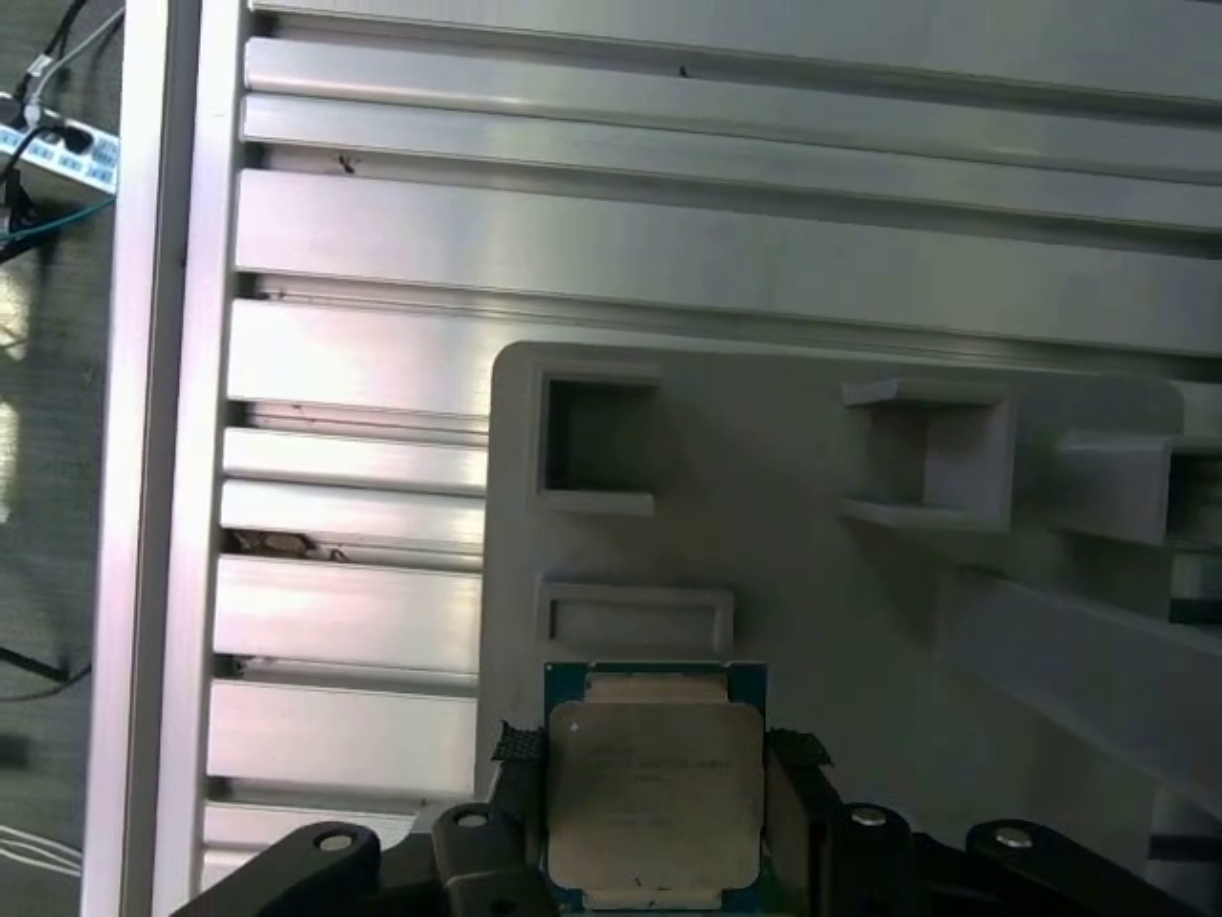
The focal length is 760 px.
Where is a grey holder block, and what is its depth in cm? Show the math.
Pixel: (951, 428)
Edge pixels: (924, 528), (931, 379)
Span in the image = sqrt((931 - 924)^2 + (528 - 379)^2) = 149 px
True span: about 3.9 cm
Distance from the camera = focal length * true span / span in the image = 760 * 3.9 / 149 = 19.9 cm
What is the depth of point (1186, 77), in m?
0.24
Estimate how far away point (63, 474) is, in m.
1.05
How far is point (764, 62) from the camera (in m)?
0.23
